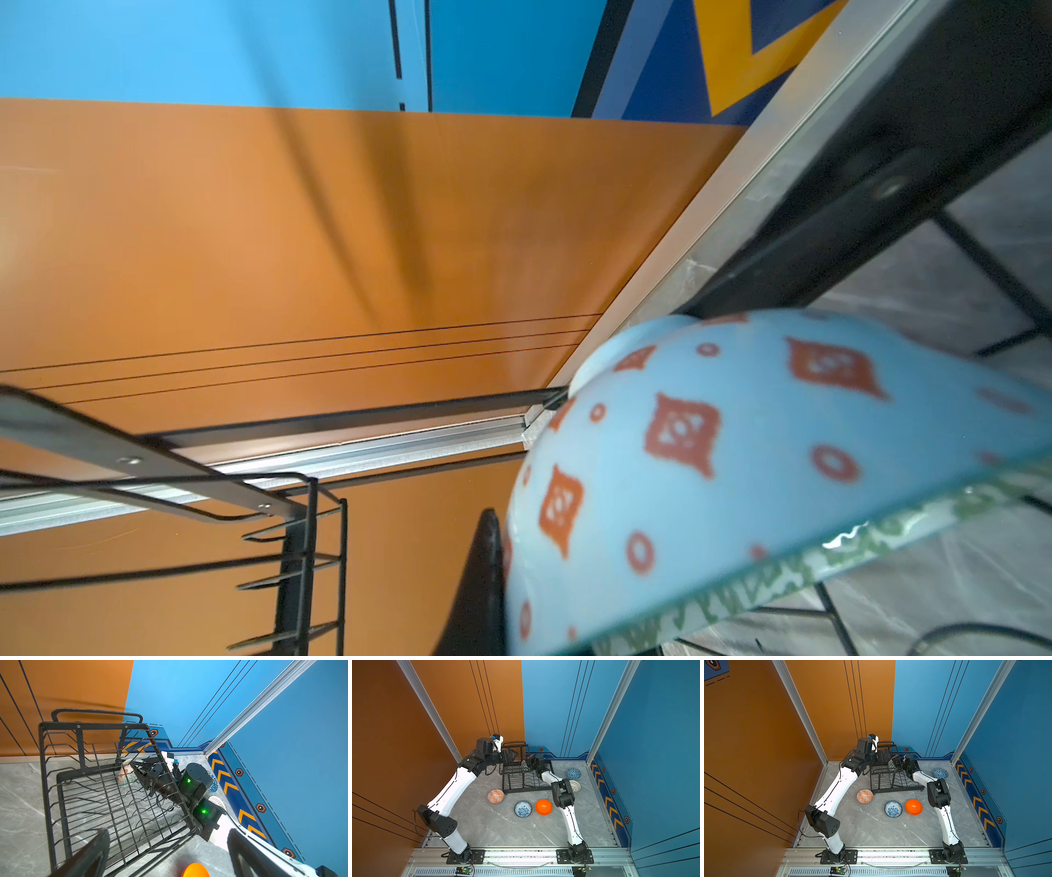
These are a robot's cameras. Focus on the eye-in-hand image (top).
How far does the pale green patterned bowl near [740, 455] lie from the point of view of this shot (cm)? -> 4.9 cm
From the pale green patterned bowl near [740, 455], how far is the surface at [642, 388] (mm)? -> 17 mm
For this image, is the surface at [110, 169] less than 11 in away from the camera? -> yep
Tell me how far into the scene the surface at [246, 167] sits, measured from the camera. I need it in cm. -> 16.3 cm
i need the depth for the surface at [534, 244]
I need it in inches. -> 9.8 in
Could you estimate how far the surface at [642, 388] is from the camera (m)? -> 0.062 m
